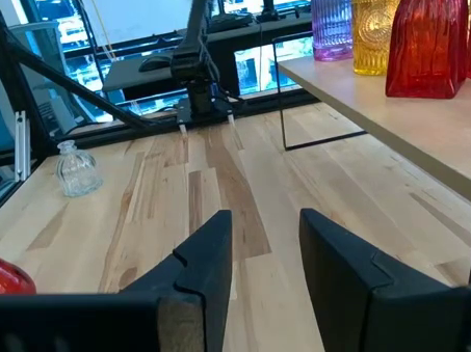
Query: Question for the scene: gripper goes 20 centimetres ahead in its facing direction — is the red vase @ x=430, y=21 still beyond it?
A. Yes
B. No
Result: B.
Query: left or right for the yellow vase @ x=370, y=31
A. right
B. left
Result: A.
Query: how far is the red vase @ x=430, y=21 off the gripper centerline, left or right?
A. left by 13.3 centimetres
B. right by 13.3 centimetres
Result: B.
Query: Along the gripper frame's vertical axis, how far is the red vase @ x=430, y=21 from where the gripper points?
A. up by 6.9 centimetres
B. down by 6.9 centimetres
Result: A.
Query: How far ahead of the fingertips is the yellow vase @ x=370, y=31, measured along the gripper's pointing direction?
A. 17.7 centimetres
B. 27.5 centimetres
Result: B.
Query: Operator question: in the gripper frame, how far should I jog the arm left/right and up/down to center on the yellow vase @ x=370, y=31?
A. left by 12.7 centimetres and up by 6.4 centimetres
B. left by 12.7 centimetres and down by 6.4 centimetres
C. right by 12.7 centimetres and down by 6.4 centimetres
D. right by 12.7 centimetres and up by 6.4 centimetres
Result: D.
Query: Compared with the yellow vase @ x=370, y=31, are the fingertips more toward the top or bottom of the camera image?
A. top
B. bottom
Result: B.
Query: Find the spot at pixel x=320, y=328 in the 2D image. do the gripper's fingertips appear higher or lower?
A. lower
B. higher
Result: B.
